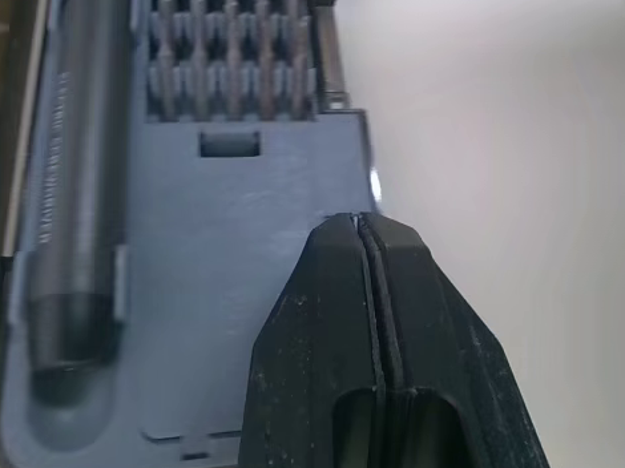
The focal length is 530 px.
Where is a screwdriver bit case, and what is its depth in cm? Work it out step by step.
Location: (244, 148)
Opposite edges: (29, 161), (373, 209)
Apparent size = √((373 - 29)² + (209 - 161)²) = 347 px
Physical size ≈ 7.1 cm
Depth = focal length × physical size / apparent size = 530 × 7.1 / 347 = 10.8 cm
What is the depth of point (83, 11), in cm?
11.7
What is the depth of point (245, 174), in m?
0.115
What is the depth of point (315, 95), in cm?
12.5
